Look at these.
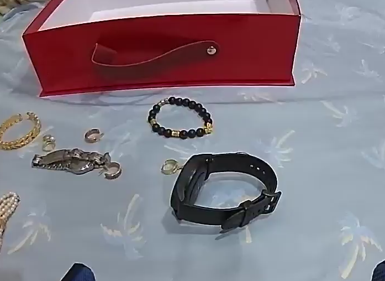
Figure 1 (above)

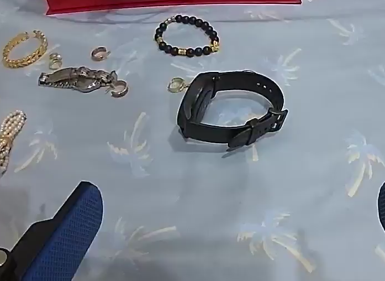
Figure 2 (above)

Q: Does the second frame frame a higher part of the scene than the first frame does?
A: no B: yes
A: A
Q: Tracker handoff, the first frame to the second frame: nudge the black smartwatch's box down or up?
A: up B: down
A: A
